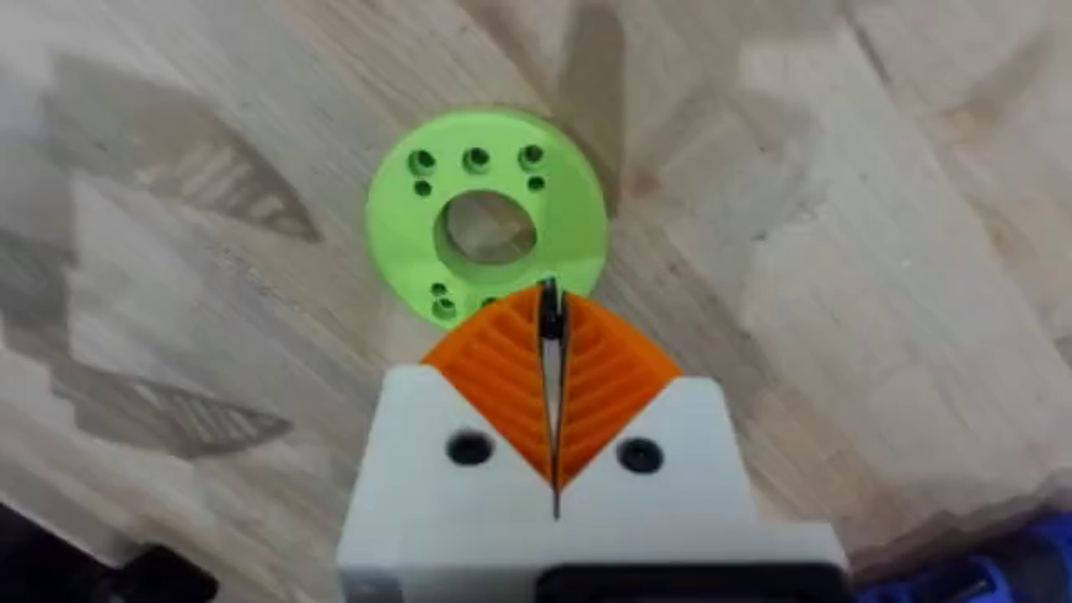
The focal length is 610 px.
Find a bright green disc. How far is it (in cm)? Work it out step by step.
Location: (481, 149)
Opposite edges: (370, 239), (599, 183)
Size in pixels = sqrt((599 - 370)^2 + (239 - 183)^2) = 236 px
True size ≈ 8.6 cm
Depth = focal length * true size / size in pixels = 610 * 8.6 / 236 = 22.2 cm
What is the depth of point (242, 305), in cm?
26.2
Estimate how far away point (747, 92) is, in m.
0.213
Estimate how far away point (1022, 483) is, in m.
0.296
